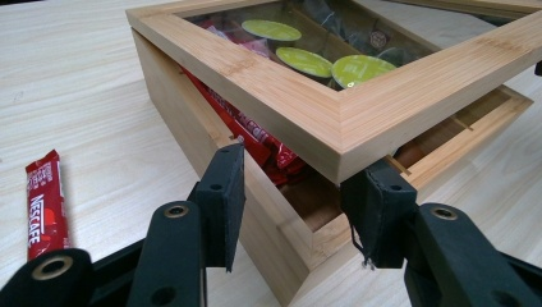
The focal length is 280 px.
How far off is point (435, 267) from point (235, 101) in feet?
0.277

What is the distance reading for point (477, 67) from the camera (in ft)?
0.389

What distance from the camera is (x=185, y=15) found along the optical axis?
21.6 cm

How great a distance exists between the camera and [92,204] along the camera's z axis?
0.199 meters

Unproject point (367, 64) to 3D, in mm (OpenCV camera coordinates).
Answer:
(72, -66, 206)

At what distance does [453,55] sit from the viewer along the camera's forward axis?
13.2 centimetres

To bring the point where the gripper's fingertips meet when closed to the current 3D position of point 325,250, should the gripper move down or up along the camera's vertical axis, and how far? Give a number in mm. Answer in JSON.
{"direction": "down", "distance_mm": 34}

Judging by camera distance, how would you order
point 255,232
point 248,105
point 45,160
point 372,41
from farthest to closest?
point 372,41, point 45,160, point 255,232, point 248,105

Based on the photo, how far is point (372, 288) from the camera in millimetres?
182

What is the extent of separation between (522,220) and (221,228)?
27.0cm

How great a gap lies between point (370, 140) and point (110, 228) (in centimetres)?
18.6

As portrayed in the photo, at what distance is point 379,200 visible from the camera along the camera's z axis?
74 mm

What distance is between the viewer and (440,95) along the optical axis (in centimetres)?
9.6

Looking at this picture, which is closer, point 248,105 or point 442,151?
point 248,105

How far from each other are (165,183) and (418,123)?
7.25 inches

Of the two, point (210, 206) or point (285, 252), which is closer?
point (210, 206)

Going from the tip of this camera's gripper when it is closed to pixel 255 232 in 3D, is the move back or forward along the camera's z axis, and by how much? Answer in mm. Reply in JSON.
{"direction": "forward", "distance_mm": 40}

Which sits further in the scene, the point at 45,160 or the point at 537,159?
the point at 537,159

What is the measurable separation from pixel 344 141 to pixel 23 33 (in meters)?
0.431

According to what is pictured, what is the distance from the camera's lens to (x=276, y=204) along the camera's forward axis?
0.427ft

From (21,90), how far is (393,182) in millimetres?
344

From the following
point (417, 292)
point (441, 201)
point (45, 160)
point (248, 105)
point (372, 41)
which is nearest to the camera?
point (417, 292)

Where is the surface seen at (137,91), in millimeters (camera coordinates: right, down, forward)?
(-137, -64, 283)

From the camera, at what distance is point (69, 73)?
0.292 meters

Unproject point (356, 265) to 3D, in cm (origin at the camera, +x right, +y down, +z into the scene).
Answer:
(5.8, 7.7, 19.0)

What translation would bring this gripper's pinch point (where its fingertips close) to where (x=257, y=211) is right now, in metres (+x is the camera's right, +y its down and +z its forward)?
(-0.016, 0.021, 0.023)

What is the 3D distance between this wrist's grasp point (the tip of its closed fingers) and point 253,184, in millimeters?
30
